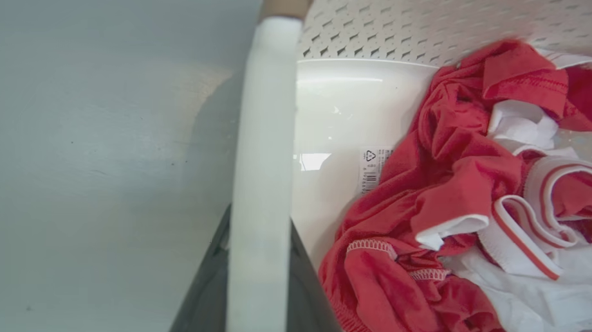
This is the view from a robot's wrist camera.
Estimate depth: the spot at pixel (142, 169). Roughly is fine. 19 cm
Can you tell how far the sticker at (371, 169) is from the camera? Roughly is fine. 22 cm
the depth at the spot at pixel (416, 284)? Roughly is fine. 17 cm
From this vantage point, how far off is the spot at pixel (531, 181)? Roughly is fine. 19 cm
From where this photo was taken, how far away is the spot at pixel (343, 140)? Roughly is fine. 21 cm
